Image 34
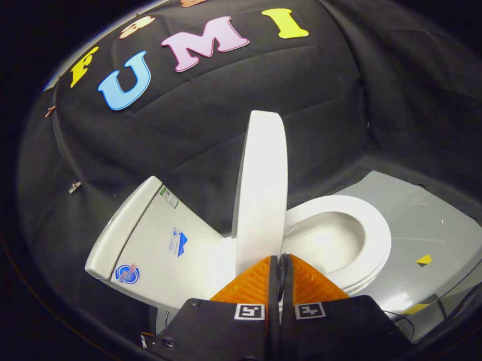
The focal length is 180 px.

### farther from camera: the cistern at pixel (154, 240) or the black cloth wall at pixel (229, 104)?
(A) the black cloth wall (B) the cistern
(A)

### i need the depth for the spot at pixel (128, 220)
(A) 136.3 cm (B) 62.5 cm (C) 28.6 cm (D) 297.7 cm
(C)

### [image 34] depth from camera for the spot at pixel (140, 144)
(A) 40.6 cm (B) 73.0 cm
(B)

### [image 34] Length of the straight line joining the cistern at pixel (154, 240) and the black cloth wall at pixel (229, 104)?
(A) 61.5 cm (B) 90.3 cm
(A)

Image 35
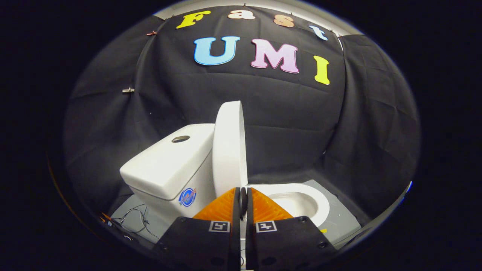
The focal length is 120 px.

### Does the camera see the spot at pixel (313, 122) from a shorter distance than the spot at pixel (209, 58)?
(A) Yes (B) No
(B)

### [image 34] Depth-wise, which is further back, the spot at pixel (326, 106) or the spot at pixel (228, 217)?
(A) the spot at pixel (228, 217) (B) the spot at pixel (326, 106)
(A)

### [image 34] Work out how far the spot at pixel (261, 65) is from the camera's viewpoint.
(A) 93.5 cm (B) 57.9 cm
(B)

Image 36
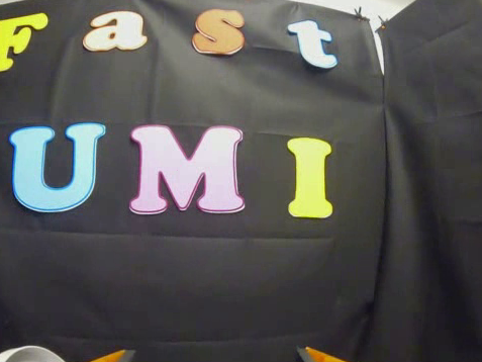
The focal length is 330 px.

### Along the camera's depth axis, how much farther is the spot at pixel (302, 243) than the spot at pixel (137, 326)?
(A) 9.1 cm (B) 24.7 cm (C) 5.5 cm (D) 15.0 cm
(D)

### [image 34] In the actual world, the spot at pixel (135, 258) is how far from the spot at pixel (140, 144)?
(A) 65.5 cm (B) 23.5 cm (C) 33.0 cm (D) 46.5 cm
(A)

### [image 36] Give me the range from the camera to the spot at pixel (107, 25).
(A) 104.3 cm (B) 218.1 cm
(A)

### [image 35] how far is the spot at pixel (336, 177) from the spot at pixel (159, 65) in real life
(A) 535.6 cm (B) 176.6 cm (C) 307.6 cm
(B)

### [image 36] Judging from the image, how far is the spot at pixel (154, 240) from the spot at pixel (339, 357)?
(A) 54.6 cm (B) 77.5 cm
(B)

